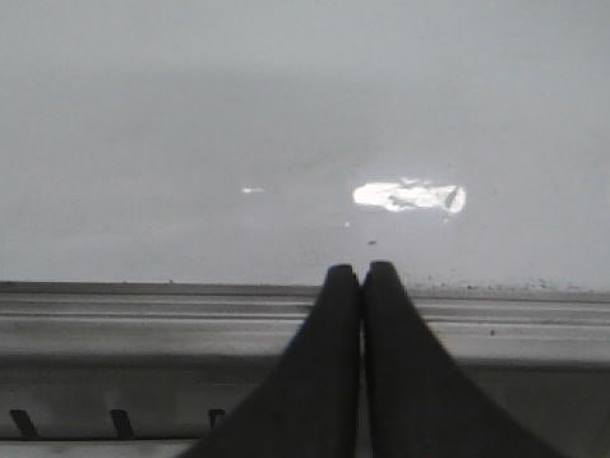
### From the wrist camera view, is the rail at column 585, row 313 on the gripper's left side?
No

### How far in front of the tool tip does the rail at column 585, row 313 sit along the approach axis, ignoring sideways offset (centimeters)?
4.3

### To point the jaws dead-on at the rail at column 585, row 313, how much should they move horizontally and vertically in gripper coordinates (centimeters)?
right by 6.0, down by 3.2

